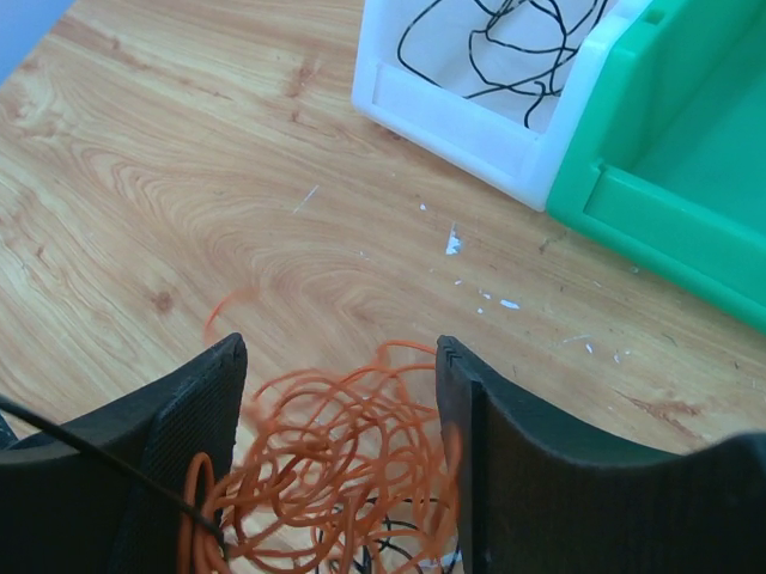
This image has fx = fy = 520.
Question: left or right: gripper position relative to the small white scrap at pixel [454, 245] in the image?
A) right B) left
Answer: B) left

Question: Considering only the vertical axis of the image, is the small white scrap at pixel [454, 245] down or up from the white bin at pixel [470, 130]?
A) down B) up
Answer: A) down

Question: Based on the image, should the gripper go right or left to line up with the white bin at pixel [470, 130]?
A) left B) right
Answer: B) right

